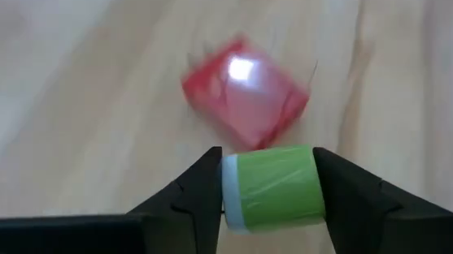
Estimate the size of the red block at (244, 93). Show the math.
Physical span ≈ 5.8 cm
Edges: (206, 58), (284, 131)
Apparent span = sqrt((284 - 206)^2 + (131 - 58)^2) = 107 px
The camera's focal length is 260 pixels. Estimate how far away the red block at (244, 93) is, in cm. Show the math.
Distance = focal length * physical span / apparent span = 260 * 5.8 / 107 = 14.1 cm
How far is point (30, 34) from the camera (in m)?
0.184
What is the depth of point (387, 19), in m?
0.194
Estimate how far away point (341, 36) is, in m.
0.187
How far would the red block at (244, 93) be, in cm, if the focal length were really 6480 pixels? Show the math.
Distance = focal length * physical span / apparent span = 6480 * 5.8 / 107 = 351.3 cm
